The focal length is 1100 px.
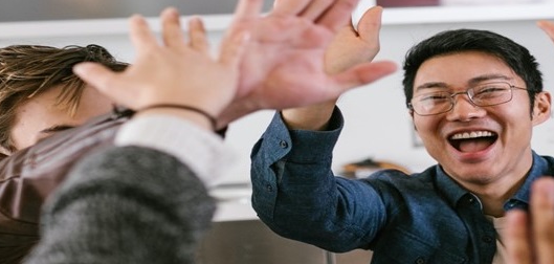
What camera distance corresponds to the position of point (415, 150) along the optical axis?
4441 mm

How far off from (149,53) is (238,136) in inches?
131

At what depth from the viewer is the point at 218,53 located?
110 centimetres

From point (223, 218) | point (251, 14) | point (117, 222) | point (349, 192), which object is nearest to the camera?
point (117, 222)

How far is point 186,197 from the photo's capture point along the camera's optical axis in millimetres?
874

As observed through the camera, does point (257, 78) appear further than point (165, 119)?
Yes

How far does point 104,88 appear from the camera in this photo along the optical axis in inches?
40.8

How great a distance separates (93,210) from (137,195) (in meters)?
0.03

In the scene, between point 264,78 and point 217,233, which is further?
point 217,233

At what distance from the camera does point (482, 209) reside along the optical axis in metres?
2.18

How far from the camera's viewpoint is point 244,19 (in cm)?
116

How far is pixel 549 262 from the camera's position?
0.86 meters

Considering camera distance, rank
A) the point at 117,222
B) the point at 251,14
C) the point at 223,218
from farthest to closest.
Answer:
the point at 223,218 > the point at 251,14 > the point at 117,222

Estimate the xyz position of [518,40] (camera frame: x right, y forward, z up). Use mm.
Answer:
(987, 4443, 375)

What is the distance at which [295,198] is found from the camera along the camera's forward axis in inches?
78.7

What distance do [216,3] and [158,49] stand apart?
302 cm

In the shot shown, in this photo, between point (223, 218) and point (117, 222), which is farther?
point (223, 218)

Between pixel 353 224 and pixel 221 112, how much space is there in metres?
1.06

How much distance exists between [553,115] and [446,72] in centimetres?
233

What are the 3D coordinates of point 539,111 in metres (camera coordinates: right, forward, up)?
(0.57, 2.34, 0.04)

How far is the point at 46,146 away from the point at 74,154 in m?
0.10

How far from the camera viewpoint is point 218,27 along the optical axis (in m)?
4.02

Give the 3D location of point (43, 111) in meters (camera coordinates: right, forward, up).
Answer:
(-0.40, 1.95, 0.03)
